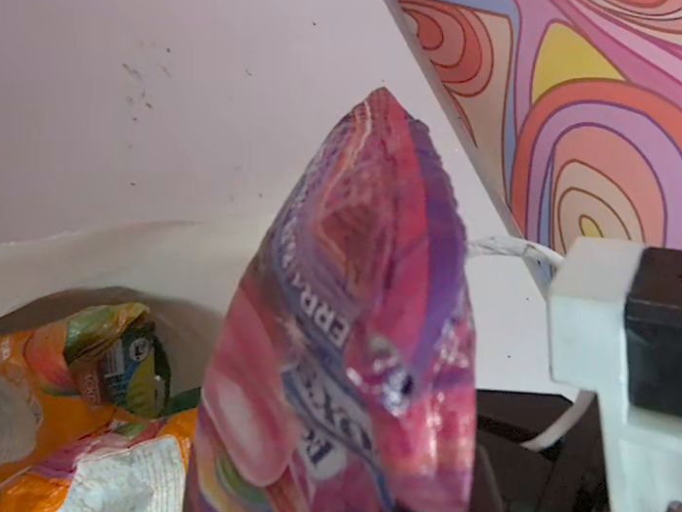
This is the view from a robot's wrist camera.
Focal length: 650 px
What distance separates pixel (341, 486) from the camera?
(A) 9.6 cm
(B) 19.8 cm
(A) 9.6 cm
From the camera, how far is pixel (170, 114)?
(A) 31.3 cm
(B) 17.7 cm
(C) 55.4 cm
(C) 55.4 cm
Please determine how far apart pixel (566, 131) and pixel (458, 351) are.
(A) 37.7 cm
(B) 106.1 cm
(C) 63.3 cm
(C) 63.3 cm
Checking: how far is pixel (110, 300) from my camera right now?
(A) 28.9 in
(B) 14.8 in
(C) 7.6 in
(B) 14.8 in
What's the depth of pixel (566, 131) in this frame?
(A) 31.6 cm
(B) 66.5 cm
(B) 66.5 cm
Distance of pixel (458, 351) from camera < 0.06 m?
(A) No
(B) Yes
(A) No
